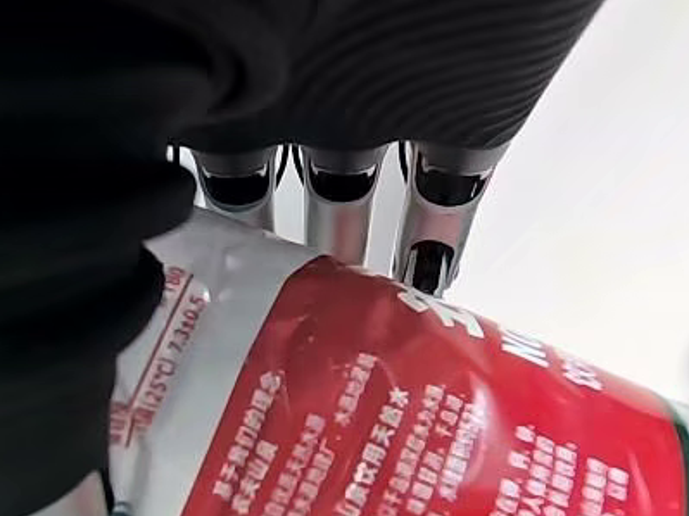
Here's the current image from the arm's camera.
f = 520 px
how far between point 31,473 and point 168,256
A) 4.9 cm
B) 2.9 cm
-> A
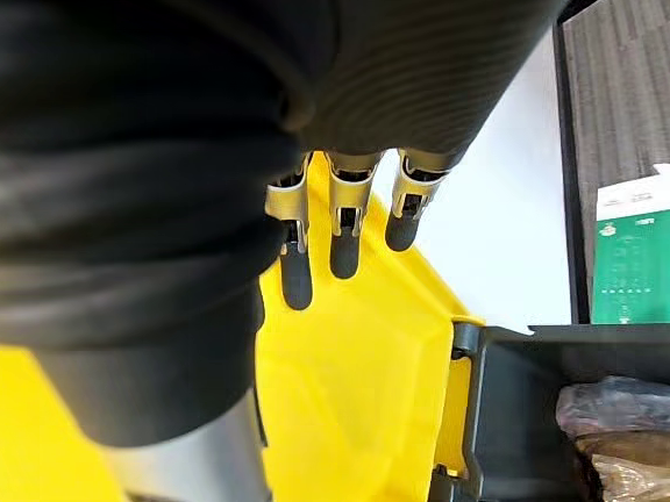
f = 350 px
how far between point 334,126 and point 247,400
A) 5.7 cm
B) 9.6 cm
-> A
